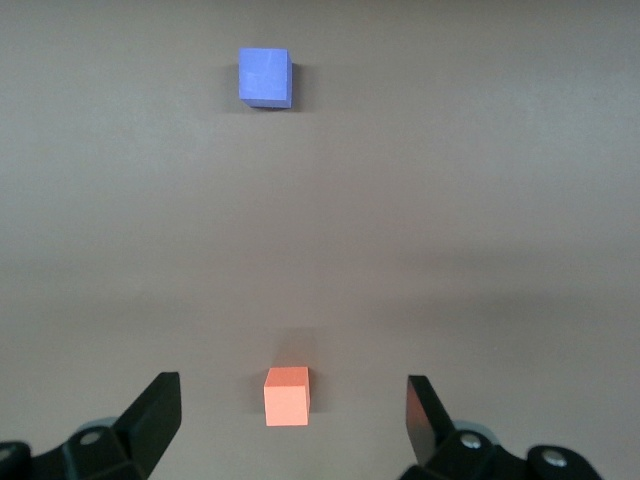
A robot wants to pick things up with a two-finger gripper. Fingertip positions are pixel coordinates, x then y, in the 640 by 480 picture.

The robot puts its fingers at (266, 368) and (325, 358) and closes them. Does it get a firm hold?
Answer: No

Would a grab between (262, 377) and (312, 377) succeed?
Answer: Yes

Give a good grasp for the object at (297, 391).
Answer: [[261, 394], [315, 394]]

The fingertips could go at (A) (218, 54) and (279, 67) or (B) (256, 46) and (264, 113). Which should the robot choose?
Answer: B

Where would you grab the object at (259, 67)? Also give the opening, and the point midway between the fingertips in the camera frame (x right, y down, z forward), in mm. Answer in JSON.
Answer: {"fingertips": [[237, 80], [297, 80]], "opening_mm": 79, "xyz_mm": [-73, -211, 505]}

